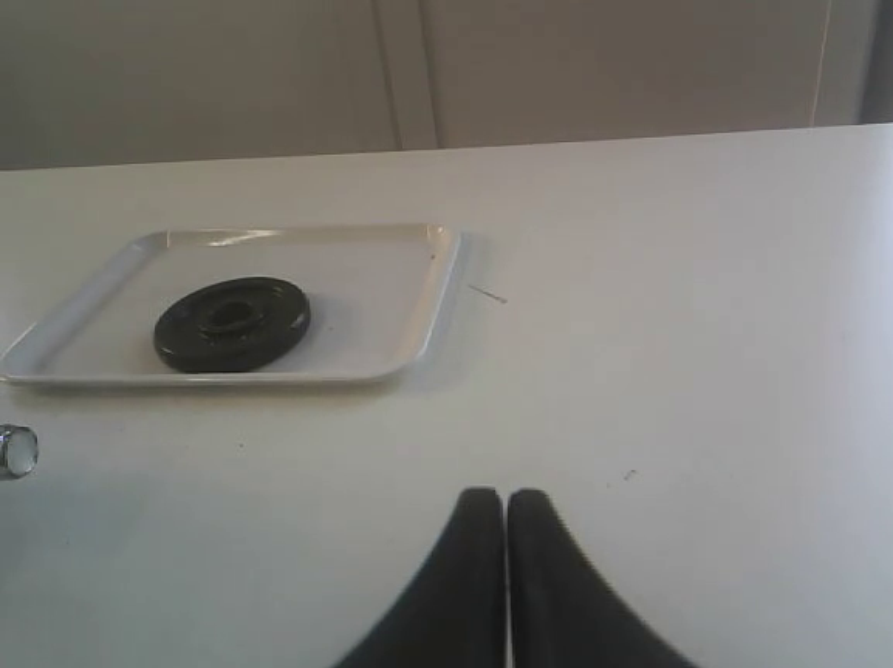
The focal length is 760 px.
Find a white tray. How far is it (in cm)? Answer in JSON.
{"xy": [373, 282], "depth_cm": 54.6}
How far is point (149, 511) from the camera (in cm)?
37.4
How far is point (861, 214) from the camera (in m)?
0.577
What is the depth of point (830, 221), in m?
0.572
